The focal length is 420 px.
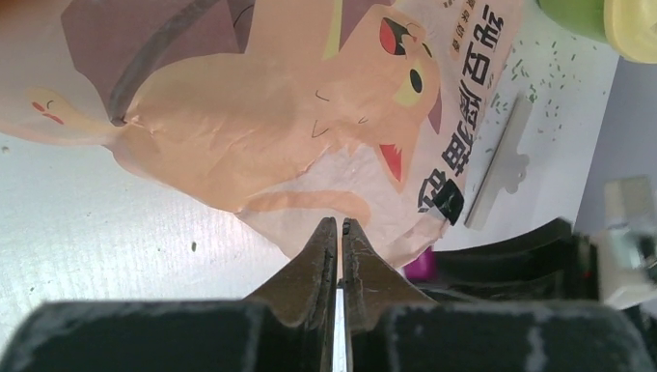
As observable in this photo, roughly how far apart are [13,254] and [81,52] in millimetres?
102

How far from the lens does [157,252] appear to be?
0.763ft

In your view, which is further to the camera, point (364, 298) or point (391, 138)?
point (391, 138)

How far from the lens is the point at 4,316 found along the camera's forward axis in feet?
0.642

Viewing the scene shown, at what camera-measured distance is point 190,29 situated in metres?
0.156

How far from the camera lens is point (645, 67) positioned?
590 millimetres

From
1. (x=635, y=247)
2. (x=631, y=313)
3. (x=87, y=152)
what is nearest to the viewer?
(x=87, y=152)

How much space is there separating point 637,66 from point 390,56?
23.31 inches

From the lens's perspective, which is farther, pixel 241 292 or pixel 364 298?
pixel 241 292

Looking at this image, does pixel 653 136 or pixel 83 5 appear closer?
pixel 83 5

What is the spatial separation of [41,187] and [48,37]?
0.071 m

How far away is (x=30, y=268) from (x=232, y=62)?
13.5cm

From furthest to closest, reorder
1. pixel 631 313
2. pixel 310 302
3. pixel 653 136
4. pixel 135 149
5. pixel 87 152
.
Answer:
pixel 653 136
pixel 631 313
pixel 87 152
pixel 135 149
pixel 310 302

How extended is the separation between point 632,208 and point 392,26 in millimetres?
165

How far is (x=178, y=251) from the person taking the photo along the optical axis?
0.241 meters

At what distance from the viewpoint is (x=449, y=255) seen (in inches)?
12.47

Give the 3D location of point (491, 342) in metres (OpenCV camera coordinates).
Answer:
(0.013, 0.012, 0.032)

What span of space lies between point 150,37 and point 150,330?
145 mm

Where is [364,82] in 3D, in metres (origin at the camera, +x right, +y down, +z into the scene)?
(0.018, -0.052, 0.205)

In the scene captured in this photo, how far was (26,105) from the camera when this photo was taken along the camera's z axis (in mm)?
159

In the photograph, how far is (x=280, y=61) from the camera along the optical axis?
0.178 meters

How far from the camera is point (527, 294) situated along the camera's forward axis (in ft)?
0.886

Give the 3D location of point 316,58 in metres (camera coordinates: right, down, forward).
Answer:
(-0.005, -0.058, 0.188)
